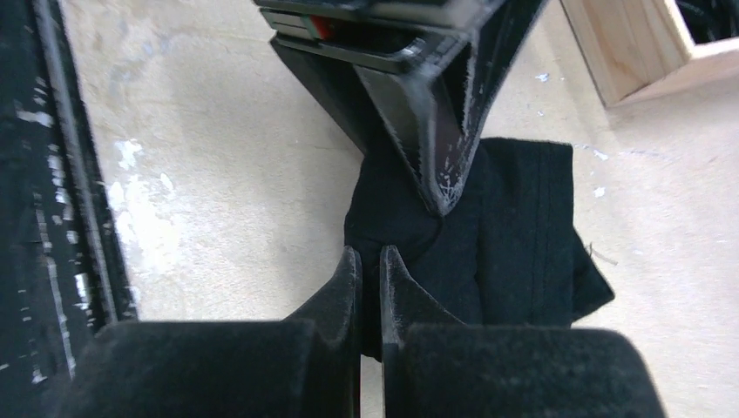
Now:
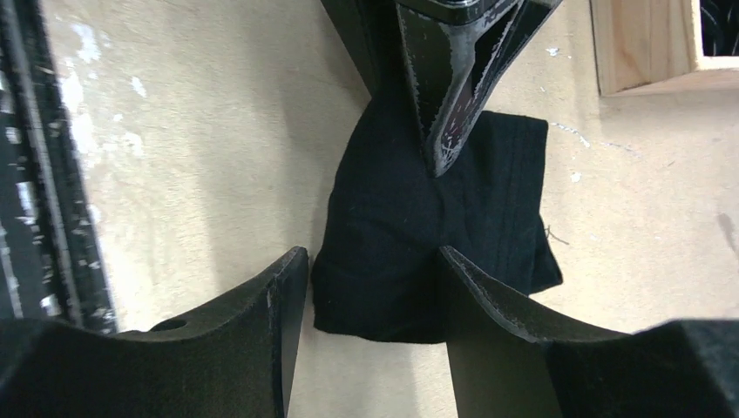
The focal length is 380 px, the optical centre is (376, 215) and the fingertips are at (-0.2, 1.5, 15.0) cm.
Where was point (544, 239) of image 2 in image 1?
[586, 258]
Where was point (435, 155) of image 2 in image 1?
[434, 196]
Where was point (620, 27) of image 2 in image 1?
[604, 41]
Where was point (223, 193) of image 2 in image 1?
[242, 260]
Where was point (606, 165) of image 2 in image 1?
[632, 174]
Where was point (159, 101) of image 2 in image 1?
[183, 190]
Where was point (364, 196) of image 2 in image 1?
[373, 243]
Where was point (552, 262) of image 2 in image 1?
[600, 281]
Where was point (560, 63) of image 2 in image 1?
[553, 86]
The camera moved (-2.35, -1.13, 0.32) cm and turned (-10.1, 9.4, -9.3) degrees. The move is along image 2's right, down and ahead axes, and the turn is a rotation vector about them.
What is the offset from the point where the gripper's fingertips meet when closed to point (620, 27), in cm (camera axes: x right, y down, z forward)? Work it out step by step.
Match in image 1: (604, 41)
Lens distortion: small
Without the rotation = (604, 41) rotated by (10.1, -9.4, 9.3) degrees = (572, 9)
Disparity in x = 572 - 620 = -48 px
Pixels from centre = 572 - 376 = 196 px
Depth = (focal length * move right - pixels from centre * move ahead) / disparity = (380 * (-2.35) - 196 * 0.32) / (-48) = (-893 - 62.72) / (-48) = -955.72 / (-48) = 19.9 cm
Right of the camera: about 12.9 cm
Down from the camera: about -10.0 cm
From the fingertips = (right, down, depth) - fingertips = (12.9, -10.0, 19.9) - (-0.2, 1.5, 15.0) = (13.1, -11.5, 4.9) cm
Is that point where the fingertips would close? no
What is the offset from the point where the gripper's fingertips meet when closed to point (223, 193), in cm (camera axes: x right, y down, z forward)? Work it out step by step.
Match in image 1: (242, 260)
Lens distortion: small
Without the rotation = (242, 260) rotated by (10.1, -9.4, 9.3) degrees = (167, 164)
Disparity in x = 167 - 223 = -56 px
Pixels from centre = 167 - 376 = -209 px
Depth = (focal length * move right - pixels from centre * move ahead) / disparity = (380 * (-2.35) - (-209) * 0.32) / (-56) = (-893 - (-66.88)) / (-56) = -826.12 / (-56) = 14.8 cm
Right of the camera = (x - centre x) * depth / focal length = (223 - 376) * 14.8 / 380 = -6.0 cm
Down from the camera = (y - centre y) * depth / focal length = (193 - 215) * 14.8 / 380 = -0.9 cm
From the fingertips = (right, down, depth) - fingertips = (-6.0, -0.9, 14.8) - (-0.2, 1.5, 15.0) = (-5.8, -2.4, -0.2) cm
Is that point where the fingertips would close? no
